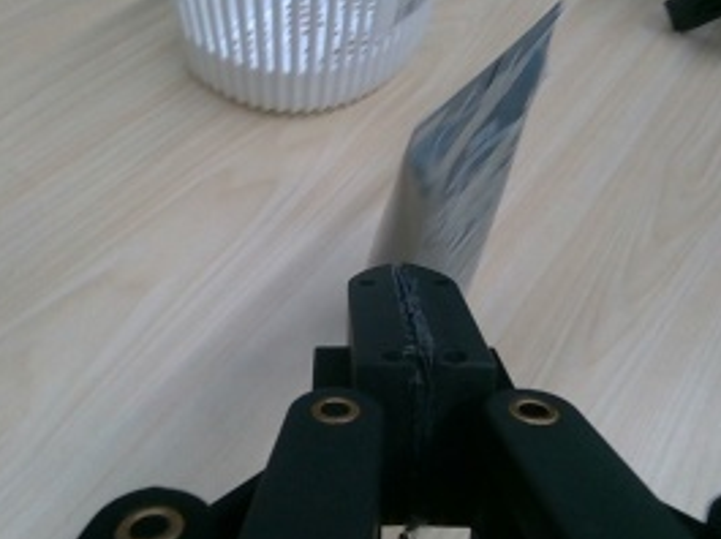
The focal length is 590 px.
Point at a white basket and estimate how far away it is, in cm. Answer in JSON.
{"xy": [303, 17], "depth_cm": 26.0}
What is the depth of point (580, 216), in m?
0.296
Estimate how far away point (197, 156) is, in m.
0.295
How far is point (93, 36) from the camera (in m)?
0.335
